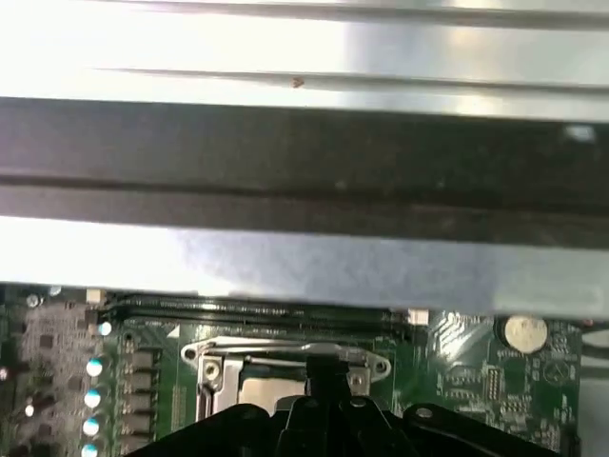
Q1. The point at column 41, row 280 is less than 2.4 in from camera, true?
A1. No.

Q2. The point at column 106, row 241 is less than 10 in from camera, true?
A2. Yes.

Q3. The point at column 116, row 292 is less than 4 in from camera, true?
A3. No.

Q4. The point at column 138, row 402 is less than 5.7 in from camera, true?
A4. No.

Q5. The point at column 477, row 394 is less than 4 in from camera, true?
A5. No.

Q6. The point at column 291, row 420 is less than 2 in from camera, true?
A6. No.

